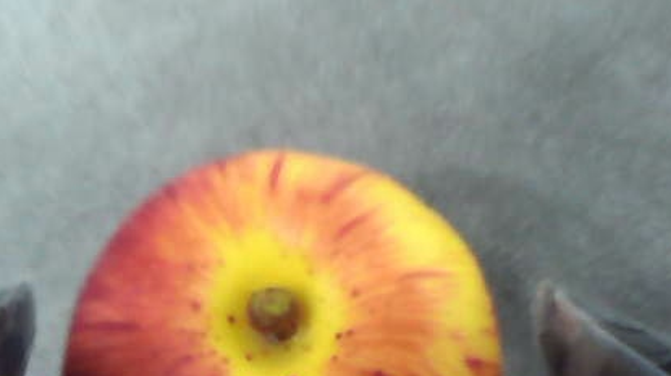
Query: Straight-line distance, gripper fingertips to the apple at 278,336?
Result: Approximately 3.0 cm
